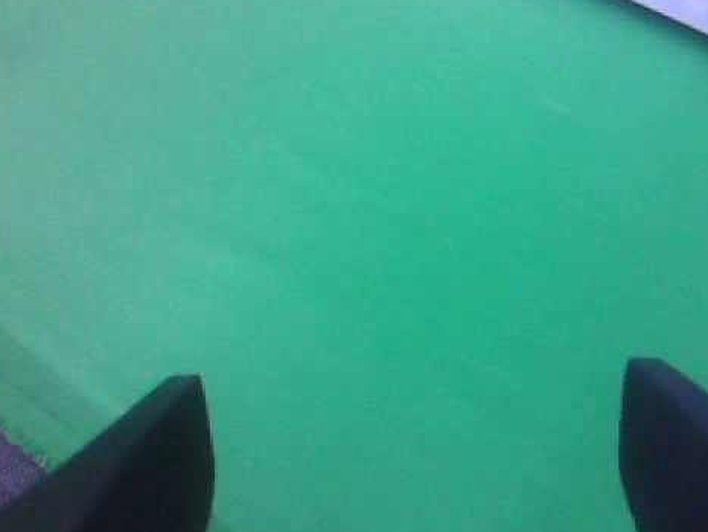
Guess how far the point at (280, 174) is from the lens.

Roughly 0.391m.

Is the camera more than 0.17m away from the point at (69, 330)? (Y/N)

Y.

From where the camera sits, does the point at (626, 435) lie nearer than the point at (393, 496)? (Y/N)

Y.

I want to know how far the point at (47, 55) is from the camera.

0.441m from the camera.

